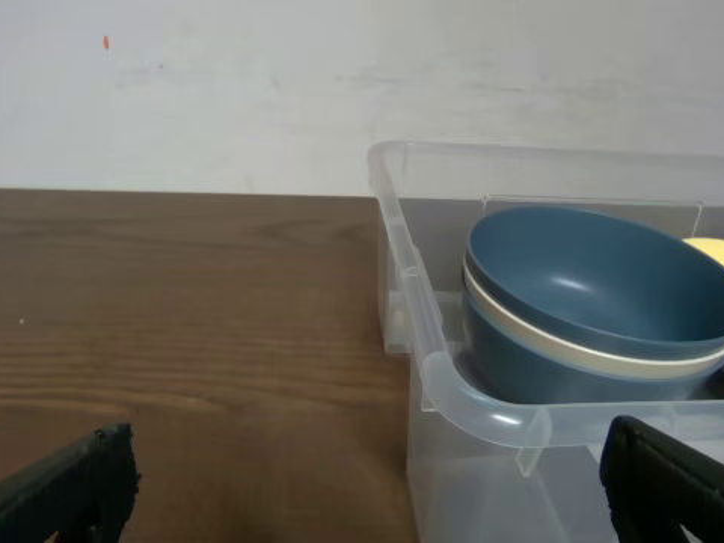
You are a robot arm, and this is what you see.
Tell me the distance from the viewpoint to the spot at x=429, y=175.
Answer:
37.7 centimeters
Tell me the distance from the viewpoint to the spot at x=207, y=145.
Answer:
58.1 centimeters
Tell me the distance from the viewpoint to the spot at x=504, y=98.
Answer:
57.1 centimeters
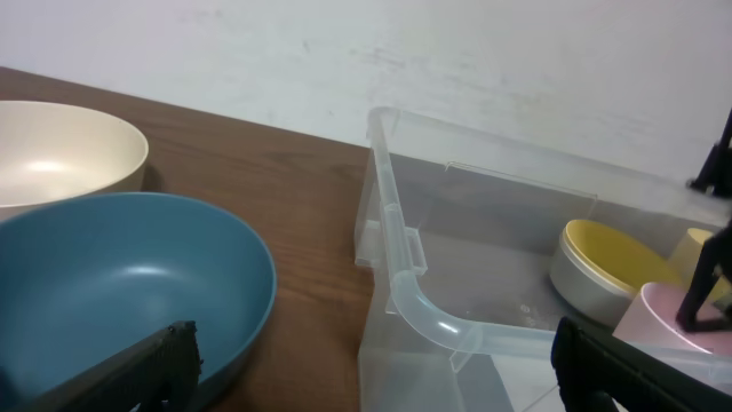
Tell me the distance from the viewpoint to the spot at x=639, y=155.
Answer:
62.5 centimeters
Tell me the distance from the viewpoint to the spot at x=54, y=92.
Answer:
48.1 centimeters
Tell me the distance from the viewpoint to the spot at x=132, y=164.
Answer:
34.7 centimeters
